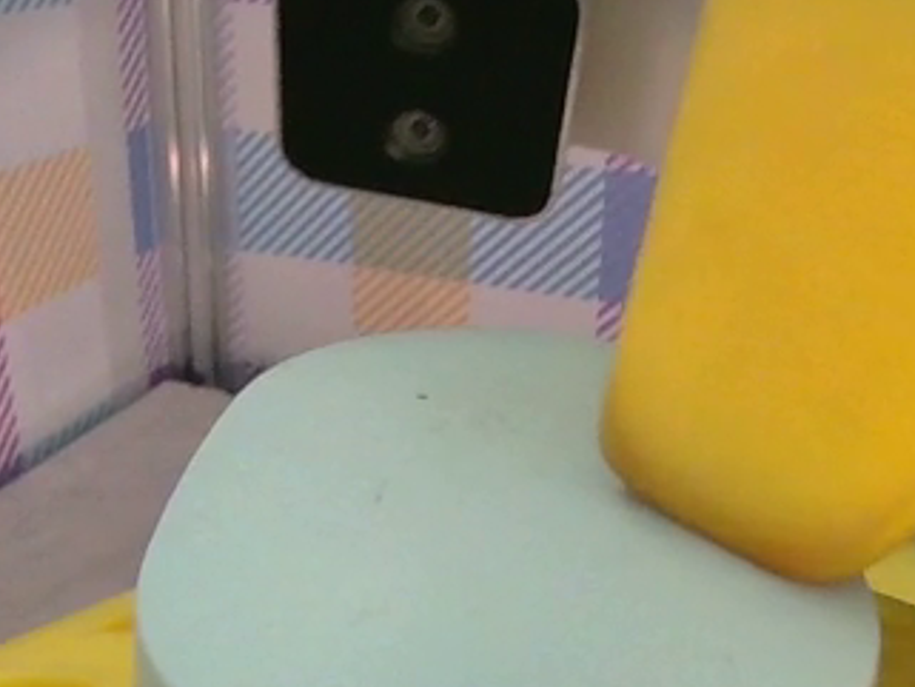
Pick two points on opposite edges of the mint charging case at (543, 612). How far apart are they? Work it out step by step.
Actual span ≈ 4.1 cm
Edge pixels: (135, 612), (876, 612)
Span in pixels = 876 - 135 = 741 px
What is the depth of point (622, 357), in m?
0.068
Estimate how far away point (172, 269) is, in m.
0.793
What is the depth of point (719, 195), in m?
0.060
